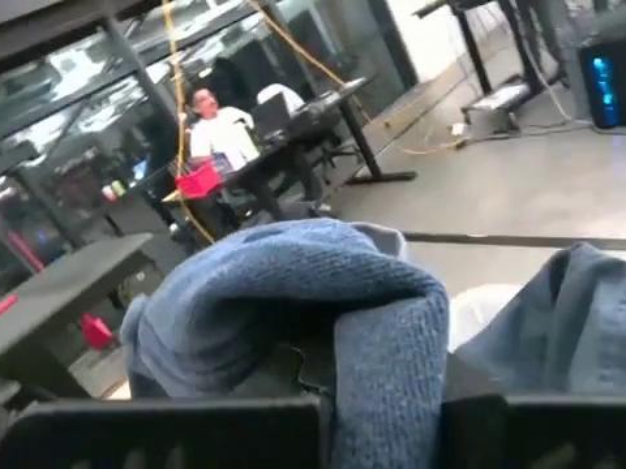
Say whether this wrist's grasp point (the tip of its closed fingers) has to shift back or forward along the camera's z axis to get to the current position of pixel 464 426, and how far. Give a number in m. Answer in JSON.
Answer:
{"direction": "back", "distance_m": 0.066}

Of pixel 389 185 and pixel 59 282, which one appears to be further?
pixel 389 185

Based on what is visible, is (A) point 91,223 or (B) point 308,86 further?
(B) point 308,86

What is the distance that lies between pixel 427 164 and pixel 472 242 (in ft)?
4.037

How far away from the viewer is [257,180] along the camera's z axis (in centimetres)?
270.9

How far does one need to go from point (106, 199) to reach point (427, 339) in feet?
13.395

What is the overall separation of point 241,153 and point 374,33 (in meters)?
3.292

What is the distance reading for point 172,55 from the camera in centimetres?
368.9

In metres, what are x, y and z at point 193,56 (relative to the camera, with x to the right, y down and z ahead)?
(-1.081, -1.610, 3.778)

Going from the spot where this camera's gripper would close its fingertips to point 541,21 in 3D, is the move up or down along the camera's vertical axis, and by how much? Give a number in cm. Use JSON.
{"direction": "up", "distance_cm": 144.1}

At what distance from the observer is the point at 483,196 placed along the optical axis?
2.479 metres

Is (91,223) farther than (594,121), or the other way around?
(91,223)

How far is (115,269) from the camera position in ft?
3.361

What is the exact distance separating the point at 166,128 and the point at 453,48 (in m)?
3.184

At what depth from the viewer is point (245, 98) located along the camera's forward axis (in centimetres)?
407.2

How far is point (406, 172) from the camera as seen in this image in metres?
3.272

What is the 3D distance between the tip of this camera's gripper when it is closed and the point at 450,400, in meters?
0.056

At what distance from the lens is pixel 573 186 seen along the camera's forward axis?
2.119 m

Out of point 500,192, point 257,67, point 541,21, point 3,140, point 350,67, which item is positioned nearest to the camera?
point 500,192

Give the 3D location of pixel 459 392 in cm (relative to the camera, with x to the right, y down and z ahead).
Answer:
(2.0, 2.2, 5.7)

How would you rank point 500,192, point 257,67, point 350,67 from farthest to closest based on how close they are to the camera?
point 350,67, point 257,67, point 500,192

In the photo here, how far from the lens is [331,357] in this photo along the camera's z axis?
6.9 centimetres

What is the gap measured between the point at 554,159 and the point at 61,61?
3675 millimetres

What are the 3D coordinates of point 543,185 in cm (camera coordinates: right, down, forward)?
(123.7, -26.3, 226.8)

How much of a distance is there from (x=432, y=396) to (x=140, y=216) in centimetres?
416.4

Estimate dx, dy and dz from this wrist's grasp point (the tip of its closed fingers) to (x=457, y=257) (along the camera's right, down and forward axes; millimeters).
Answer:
(717, 97, 2023)

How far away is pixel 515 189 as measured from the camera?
7.777 ft
